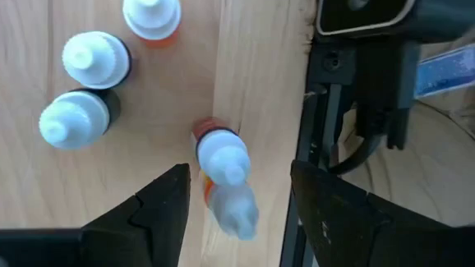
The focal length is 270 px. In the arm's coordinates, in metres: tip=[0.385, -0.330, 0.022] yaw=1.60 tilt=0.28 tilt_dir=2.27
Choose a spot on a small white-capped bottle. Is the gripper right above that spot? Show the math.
Small white-capped bottle: pixel (220, 147)
Where the gripper would land: (238, 168)
Error right in the picture ≈ -0.012 m
Error up in the picture ≈ 0.014 m
Picture right, in the arm's axes = (cos(yaw), sin(yaw)) = (cos(1.60), sin(1.60)) = (-0.029, 1.000)
Picture up, in the arm's axes = (-sin(yaw), cos(yaw)) = (-1.000, -0.029)
Move = error right × picture right + error up × picture up = -0.012 × (-0.029, 1.000) + 0.014 × (-1.000, -0.029) = (-0.014, -0.012) m
Target = tip + move = (0.385, -0.330) + (-0.014, -0.012) = (0.371, -0.342) m
Length of the move = √((-0.014)² + (-0.012)²) = 0.018 m
Lined up (within 0.02 m)? 0.018 < 0.02, so yes
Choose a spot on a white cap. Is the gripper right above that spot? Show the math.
White cap: pixel (150, 5)
Where the gripper would land: (238, 168)
Error right in the picture ≈ -0.032 m
Error up in the picture ≈ 0.055 m
Picture right, in the arm's axes = (cos(yaw), sin(yaw)) = (cos(1.60), sin(1.60)) = (-0.029, 1.000)
Picture up, in the arm's axes = (-sin(yaw), cos(yaw)) = (-1.000, -0.029)
Move = error right × picture right + error up × picture up = -0.032 × (-0.029, 1.000) + 0.055 × (-1.000, -0.029) = (-0.054, -0.034) m
Target = tip + move = (0.385, -0.330) + (-0.054, -0.034) = (0.331, -0.364) m
Length of the move = √((-0.054)² + (-0.034)²) = 0.064 m
Lined up (within 0.02 m)? 0.064 ≥ 0.02, so no
